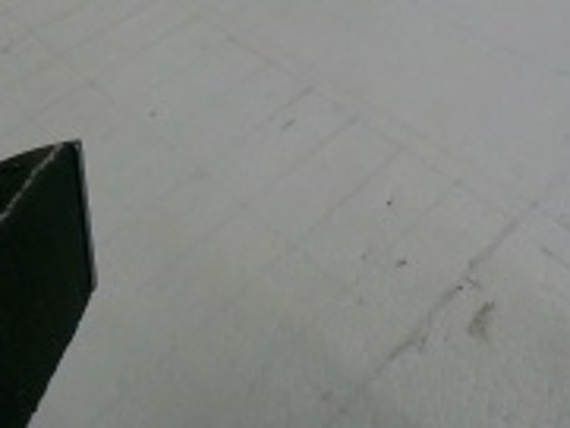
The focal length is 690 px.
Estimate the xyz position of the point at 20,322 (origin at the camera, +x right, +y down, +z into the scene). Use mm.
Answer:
(-32, 13, 84)

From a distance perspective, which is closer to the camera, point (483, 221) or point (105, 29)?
point (483, 221)

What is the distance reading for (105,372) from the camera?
6.62 inches

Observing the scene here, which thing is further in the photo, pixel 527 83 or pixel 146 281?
pixel 527 83

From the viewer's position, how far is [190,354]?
6.69 inches

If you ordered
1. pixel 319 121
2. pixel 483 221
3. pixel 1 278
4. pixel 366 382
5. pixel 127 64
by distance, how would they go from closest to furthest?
pixel 1 278, pixel 366 382, pixel 483 221, pixel 319 121, pixel 127 64

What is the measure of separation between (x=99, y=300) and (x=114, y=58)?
0.097 meters

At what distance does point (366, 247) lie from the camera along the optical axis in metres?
0.186

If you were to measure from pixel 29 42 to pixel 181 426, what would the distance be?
15.6 cm

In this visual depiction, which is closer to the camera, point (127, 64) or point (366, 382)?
point (366, 382)

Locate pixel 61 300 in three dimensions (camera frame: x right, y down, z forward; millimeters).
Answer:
(-30, 12, 95)

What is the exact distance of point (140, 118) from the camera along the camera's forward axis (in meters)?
0.219

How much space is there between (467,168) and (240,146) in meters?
0.068

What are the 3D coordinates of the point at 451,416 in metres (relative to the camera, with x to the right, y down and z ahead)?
(0.037, 0.045, 0.158)

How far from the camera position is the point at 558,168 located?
19.8cm

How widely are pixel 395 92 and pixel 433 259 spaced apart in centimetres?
6.3

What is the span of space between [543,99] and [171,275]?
128mm

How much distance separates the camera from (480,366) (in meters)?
0.165

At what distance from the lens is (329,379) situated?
6.49 inches

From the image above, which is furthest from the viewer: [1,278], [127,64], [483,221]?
[127,64]

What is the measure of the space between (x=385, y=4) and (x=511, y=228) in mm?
104

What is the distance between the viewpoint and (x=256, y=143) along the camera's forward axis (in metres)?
0.210

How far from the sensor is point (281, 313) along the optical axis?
17.6 centimetres
